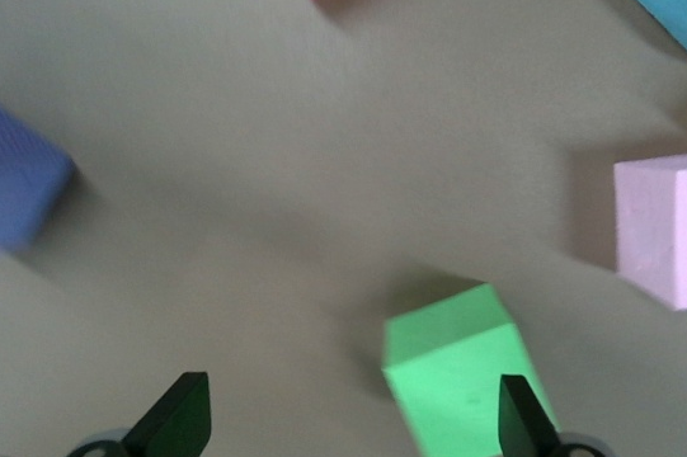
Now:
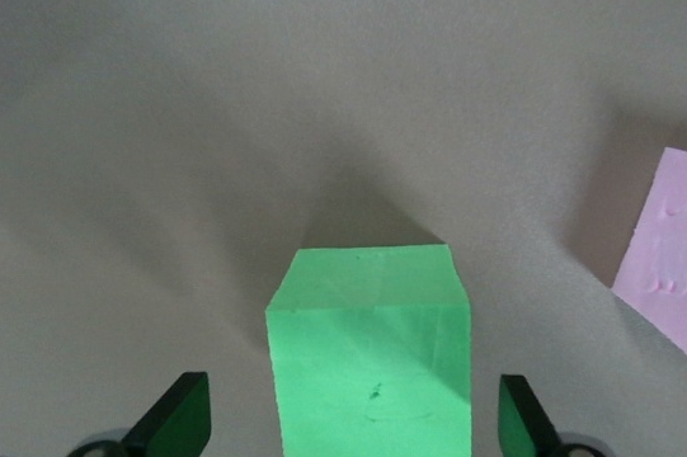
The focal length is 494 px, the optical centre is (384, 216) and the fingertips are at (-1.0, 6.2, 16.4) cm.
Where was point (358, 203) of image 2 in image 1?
[418, 277]
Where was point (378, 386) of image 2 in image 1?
[474, 395]
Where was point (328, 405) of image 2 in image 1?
[446, 419]
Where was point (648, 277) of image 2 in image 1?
[636, 258]
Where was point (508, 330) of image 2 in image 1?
[553, 328]
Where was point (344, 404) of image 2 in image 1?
[456, 415]
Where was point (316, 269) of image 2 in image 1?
[405, 332]
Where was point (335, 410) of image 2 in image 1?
[452, 421]
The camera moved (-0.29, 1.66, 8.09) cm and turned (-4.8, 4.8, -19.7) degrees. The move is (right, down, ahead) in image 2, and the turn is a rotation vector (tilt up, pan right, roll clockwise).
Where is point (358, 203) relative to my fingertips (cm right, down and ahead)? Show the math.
In image 1: (418, 277)
Lens distortion: small
Corrected for the turn = (418, 277) rotated by (4.8, -4.8, 19.7) degrees = (362, 237)
Parallax in y = 237 - 203 = 34 px
Pixels from centre = 237 - 216 = 21 px
Depth = (focal length · move down - pixels from centre · move ahead) / parallax = (494 · 1.66 - 21 · 8.09) / 34 = (820.04 - 169.89) / 34 = 650.15 / 34 = 19.1 cm
Right of the camera = (x - centre x) · depth / focal length = (358 - 384) · 19.1 / 494 = -1.0 cm
Down from the camera = (y - centre y) · depth / focal length = (203 - 216) · 19.1 / 494 = -0.5 cm
Offset = (right, down, depth) - fingertips = (-1.0, -0.5, 19.1) - (-1.0, 6.2, 16.4) = (0.0, -6.7, 2.7) cm
Would the fingertips close on that exact spot? no
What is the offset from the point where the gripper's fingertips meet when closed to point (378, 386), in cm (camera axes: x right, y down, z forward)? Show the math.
In image 1: (474, 395)
Lens distortion: small, but the shift is too small to rely on once the turn is undone
Estimated depth ≈ 14.7 cm
Right of the camera = (x - centre x) · depth / focal length = (378 - 384) · 14.7 / 494 = -0.2 cm
Down from the camera = (y - centre y) · depth / focal length = (386 - 216) · 14.7 / 494 = 5.1 cm
Offset = (right, down, depth) - fingertips = (-0.2, 5.1, 14.7) - (-1.0, 6.2, 16.4) = (0.8, -1.1, -1.7) cm
Would the fingertips close on that exact spot? maybe
